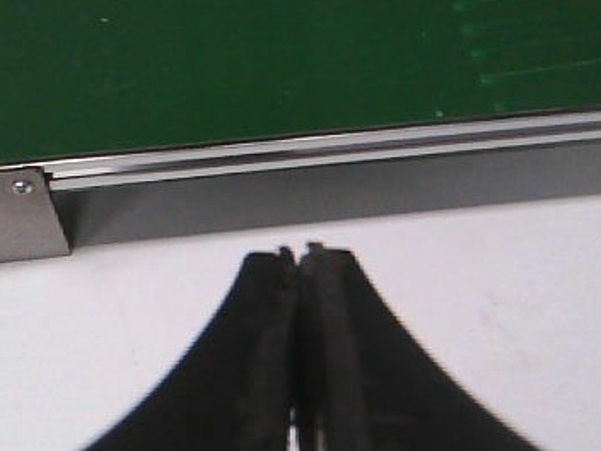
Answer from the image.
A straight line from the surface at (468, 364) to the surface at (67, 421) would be 6.5 in long.
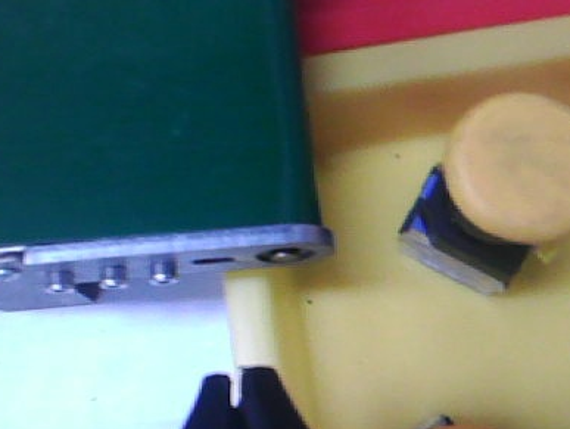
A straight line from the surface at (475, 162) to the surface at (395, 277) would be 3.1 in long.
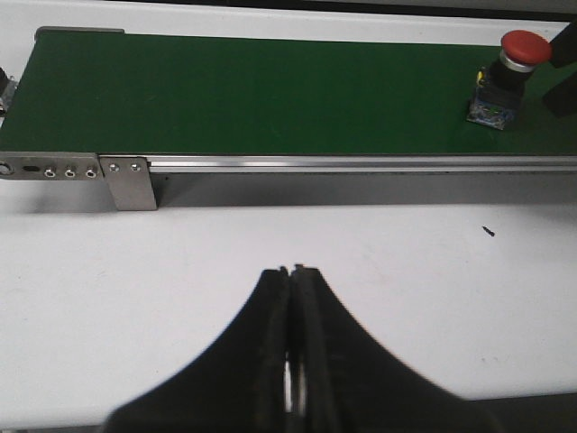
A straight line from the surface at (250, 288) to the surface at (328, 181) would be 5.2 in long.
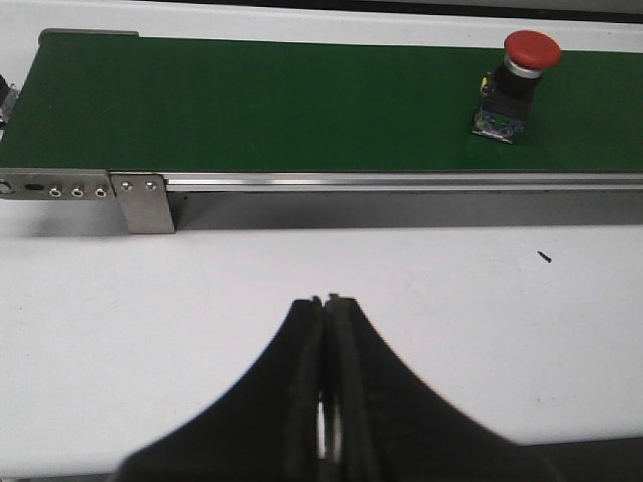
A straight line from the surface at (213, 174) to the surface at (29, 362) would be 6.6 in long.
